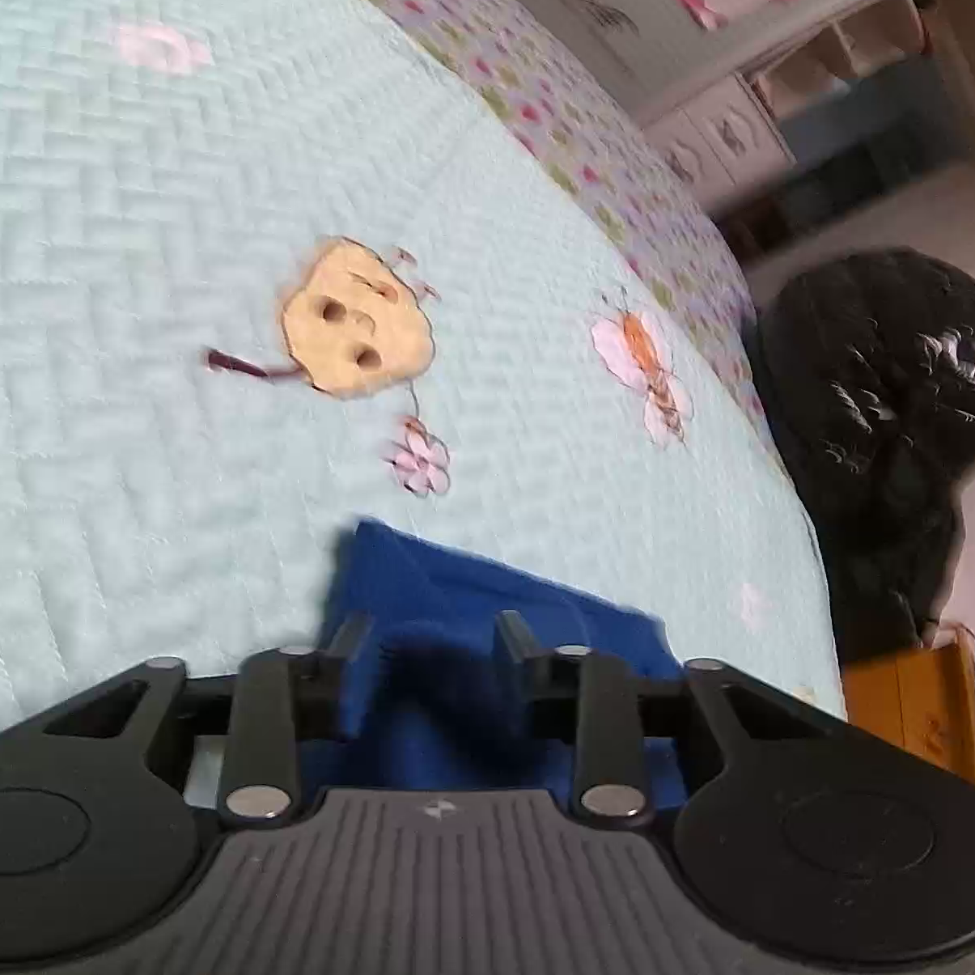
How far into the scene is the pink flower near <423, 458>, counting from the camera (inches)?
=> Around 10.3 inches.
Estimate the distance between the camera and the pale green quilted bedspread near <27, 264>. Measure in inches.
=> It's 5.9 inches away.
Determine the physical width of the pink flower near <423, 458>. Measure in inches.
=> About 1.2 inches, judging by the image.
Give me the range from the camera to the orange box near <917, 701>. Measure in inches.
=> The orange box near <917, 701> sits about 36.2 inches away.
